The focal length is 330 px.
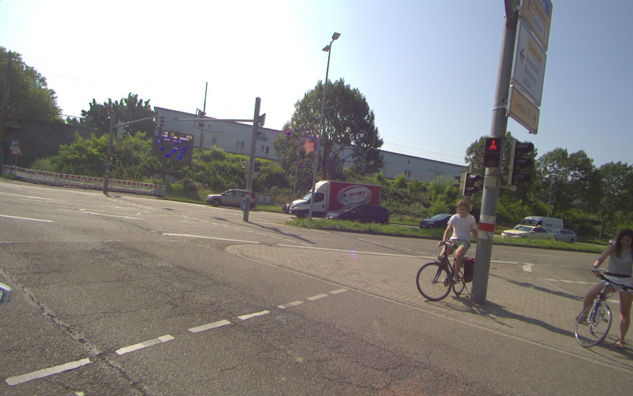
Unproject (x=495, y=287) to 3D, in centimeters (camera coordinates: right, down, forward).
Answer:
(461, 202, 844)

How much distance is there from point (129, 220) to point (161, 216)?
2.60 metres

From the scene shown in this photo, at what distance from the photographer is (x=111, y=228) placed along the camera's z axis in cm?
955

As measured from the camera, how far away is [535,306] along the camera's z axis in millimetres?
6796

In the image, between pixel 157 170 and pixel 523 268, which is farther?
pixel 157 170

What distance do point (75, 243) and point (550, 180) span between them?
5520 cm

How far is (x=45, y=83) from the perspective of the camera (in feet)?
242

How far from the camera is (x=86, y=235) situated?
312 inches

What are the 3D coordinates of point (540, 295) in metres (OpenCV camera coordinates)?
(5.63, 2.15, 8.22)

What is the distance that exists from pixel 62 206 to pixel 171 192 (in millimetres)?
18175

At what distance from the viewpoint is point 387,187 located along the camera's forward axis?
156ft

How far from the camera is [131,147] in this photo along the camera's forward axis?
117 ft

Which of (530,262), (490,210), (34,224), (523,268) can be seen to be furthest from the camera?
(490,210)

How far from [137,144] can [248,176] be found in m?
13.7

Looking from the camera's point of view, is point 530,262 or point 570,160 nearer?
point 530,262

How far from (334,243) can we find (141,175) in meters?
27.1

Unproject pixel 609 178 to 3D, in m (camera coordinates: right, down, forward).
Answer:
(44.56, -4.26, 49.74)

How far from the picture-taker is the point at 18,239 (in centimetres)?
658

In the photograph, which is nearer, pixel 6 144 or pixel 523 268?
pixel 523 268

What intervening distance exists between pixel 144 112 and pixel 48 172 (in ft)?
103

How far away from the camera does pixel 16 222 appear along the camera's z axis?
8518mm

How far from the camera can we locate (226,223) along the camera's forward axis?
15.1 meters

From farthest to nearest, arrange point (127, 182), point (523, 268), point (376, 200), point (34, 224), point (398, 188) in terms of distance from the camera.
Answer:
point (398, 188) > point (127, 182) > point (376, 200) > point (523, 268) > point (34, 224)
